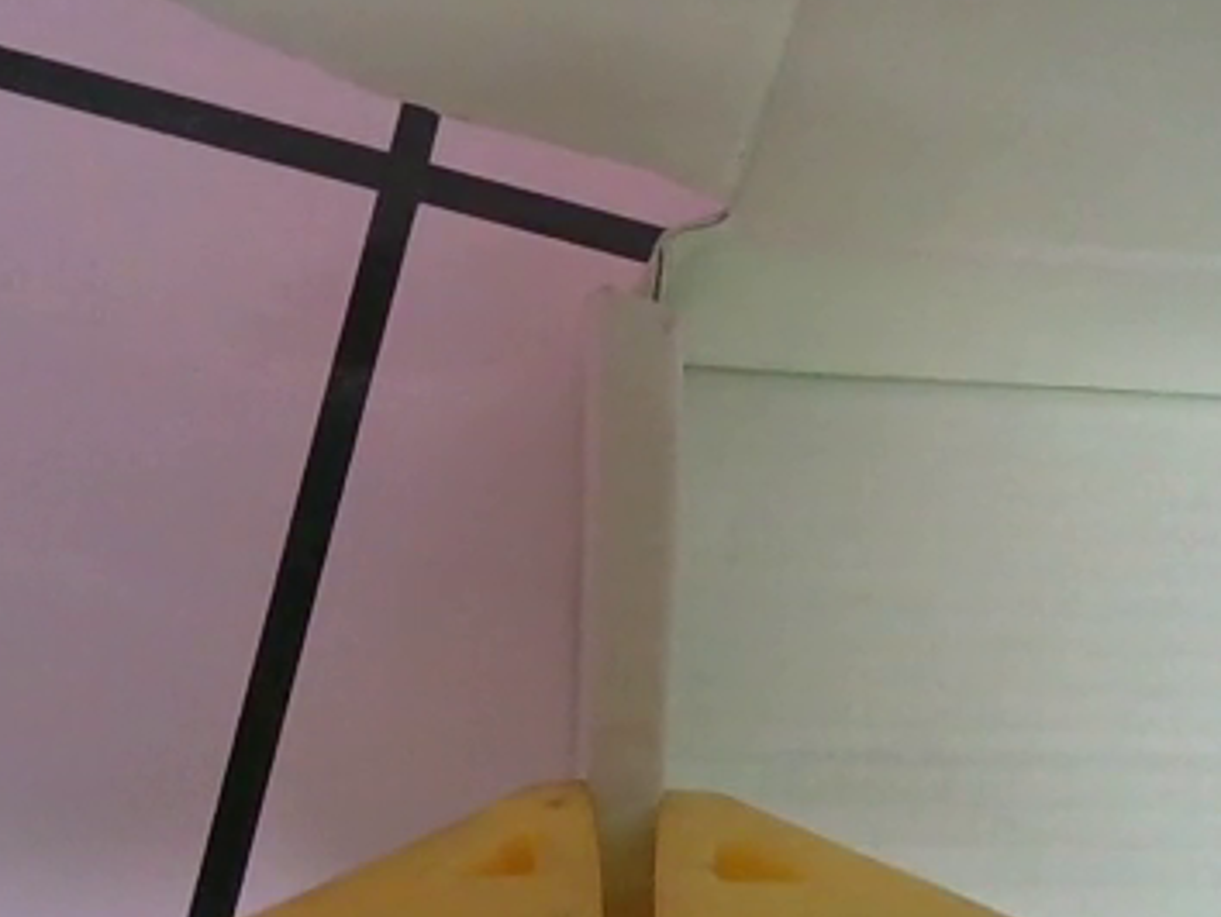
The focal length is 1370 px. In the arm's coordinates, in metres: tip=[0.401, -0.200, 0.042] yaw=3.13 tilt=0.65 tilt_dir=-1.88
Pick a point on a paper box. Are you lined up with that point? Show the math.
Paper box: at (1057, 425)
Where the gripper would land if lowered straight down: (537, 789)
Offset right in the picture ≈ 0.050 m
Offset up in the picture ≈ 0.035 m
Picture right, in the arm's axes = (cos(yaw), sin(yaw)) = (cos(3.13), sin(3.13)) = (-1.000, 0.012)
Picture up, in the arm's axes = (-sin(yaw), cos(yaw)) = (-0.012, -1.000)
Move = offset right × picture right + offset up × picture up = 0.050 × (-1.000, 0.012) + 0.035 × (-0.012, -1.000) = (-0.050, -0.034) m
Target = tip + move = (0.401, -0.200) + (-0.050, -0.034) = (0.351, -0.234) m
Length of the move = √((-0.050)² + (-0.034)²) = 0.060 m
Lined up (within 0.02 m)? 0.060 ≥ 0.02, so no
